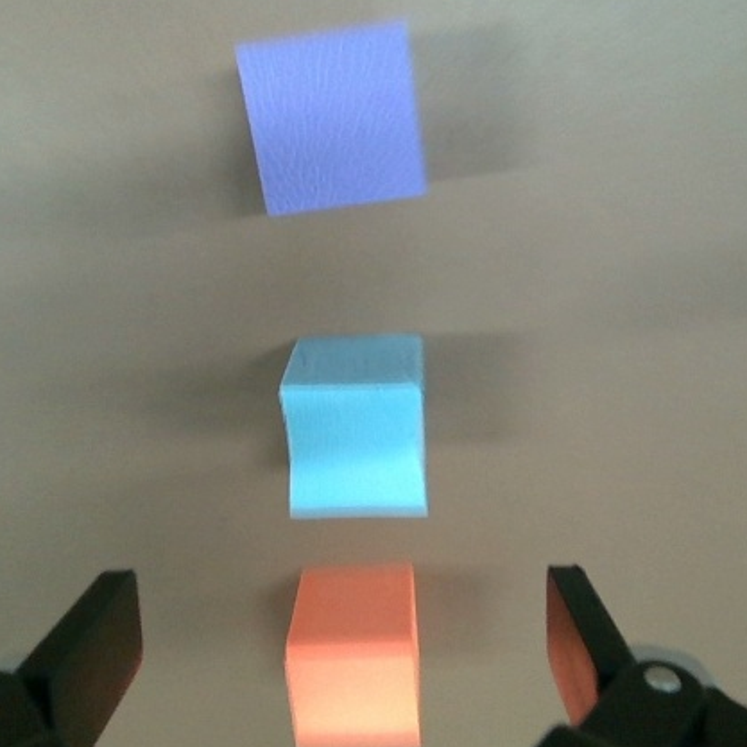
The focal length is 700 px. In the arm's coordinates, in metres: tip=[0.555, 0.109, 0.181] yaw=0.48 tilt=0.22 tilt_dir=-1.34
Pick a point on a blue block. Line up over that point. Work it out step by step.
Blue block: pixel (332, 99)
Going straight down, the gripper lands at: (377, 365)
Gap right in the image ≈ -0.013 m
Gap up in the image ≈ 0.107 m
Image right, in the arm's axes = (cos(yaw), sin(yaw)) = (cos(0.48), sin(0.48)) = (0.887, 0.462)
Image up, in the arm's axes = (-sin(yaw), cos(yaw)) = (-0.462, 0.887)
Move = gap right × image right + gap up × image up = -0.013 × (0.887, 0.462) + 0.107 × (-0.462, 0.887) = (-0.061, 0.089) m
New position = tip + move = (0.555, 0.109) + (-0.061, 0.089) = (0.494, 0.198) m
Distance to move = √((-0.061)² + 0.089²) = 0.108 m
Already lined up (within 0.02 m)? 0.108 ≥ 0.02, so no
